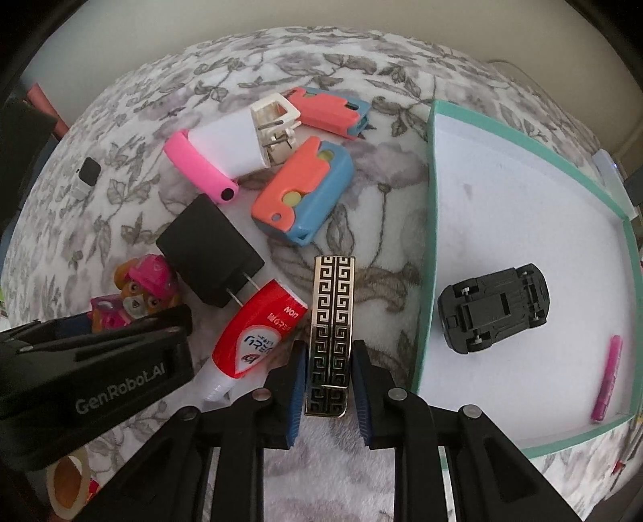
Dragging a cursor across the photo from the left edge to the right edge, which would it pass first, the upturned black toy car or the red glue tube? the red glue tube
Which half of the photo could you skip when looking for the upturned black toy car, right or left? left
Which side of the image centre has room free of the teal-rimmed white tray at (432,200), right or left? left
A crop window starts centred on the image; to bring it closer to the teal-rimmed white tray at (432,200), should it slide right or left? right
